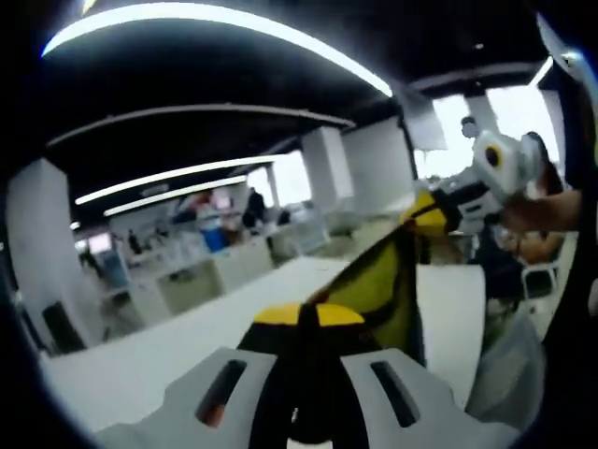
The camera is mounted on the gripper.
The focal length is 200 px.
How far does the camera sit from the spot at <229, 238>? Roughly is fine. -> Roughly 2.5 meters.
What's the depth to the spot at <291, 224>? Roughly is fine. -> Roughly 3.0 meters.
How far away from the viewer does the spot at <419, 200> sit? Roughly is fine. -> Roughly 0.2 meters.
